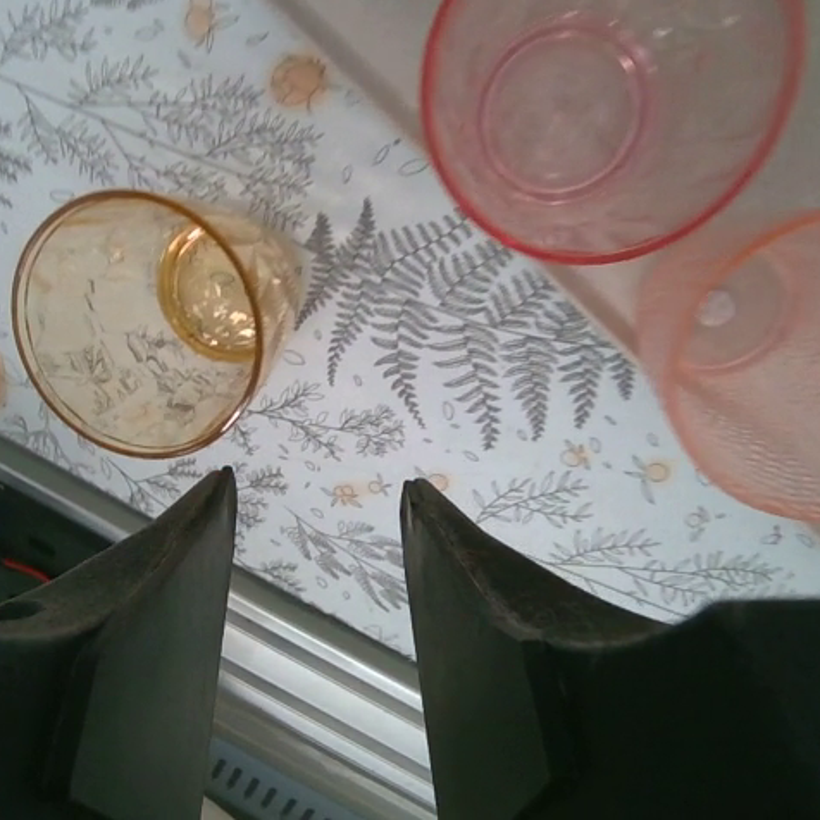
Input: Does the pink translucent tumbler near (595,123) need moving right or left to be centred horizontally in the frame?
Output: left
Input: Seen in this image, does the tray near (374,35) lie right or left of the gripper?
Output: right
